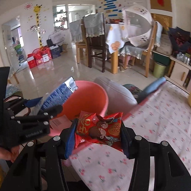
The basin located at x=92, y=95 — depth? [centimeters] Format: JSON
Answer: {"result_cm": 33.2}
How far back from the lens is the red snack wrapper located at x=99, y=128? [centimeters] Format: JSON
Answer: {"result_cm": 9.6}
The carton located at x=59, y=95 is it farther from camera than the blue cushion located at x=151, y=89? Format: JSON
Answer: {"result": false}
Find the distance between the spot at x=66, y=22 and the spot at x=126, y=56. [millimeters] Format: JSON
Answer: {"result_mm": 3361}
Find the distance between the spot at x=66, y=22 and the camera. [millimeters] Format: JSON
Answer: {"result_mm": 2905}
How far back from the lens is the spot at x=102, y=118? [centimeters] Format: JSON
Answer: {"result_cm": 10.4}
